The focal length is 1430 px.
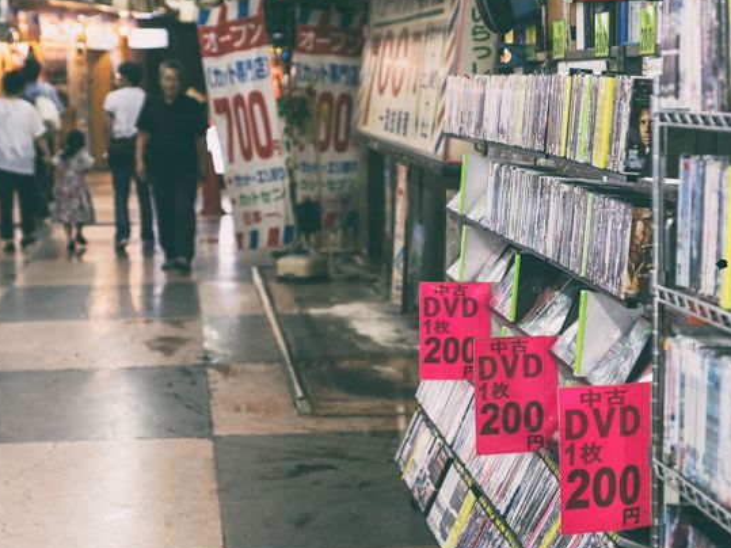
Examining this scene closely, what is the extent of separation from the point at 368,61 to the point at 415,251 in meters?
2.36

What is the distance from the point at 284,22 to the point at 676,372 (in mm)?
12293

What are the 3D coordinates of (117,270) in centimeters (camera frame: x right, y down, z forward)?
(-261, -3, 1522)

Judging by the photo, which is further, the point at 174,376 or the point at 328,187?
the point at 328,187

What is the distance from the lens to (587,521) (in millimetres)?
4057

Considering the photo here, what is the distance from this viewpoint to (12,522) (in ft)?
22.5

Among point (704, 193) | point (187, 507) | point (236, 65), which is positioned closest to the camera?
point (704, 193)

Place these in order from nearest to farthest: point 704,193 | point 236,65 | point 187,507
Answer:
point 704,193, point 187,507, point 236,65

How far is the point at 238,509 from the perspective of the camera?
7.03 meters

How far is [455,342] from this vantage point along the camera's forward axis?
586 cm

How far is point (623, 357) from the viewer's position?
173 inches

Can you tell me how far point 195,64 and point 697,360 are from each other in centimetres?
2426

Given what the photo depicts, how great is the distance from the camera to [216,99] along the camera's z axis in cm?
1217

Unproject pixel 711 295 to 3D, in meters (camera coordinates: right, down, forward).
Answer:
(0.82, 0.05, 3.35)

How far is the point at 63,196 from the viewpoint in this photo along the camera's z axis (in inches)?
652

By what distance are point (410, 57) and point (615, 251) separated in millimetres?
6797

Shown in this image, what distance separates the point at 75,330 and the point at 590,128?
25.5ft

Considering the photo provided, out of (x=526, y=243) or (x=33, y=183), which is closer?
(x=526, y=243)

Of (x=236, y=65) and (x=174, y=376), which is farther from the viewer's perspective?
(x=236, y=65)

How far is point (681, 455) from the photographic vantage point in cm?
352

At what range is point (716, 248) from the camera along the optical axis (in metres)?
3.29

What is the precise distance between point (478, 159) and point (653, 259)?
2559mm

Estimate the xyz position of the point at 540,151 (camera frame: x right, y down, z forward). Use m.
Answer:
(0.64, -0.45, 5.23)
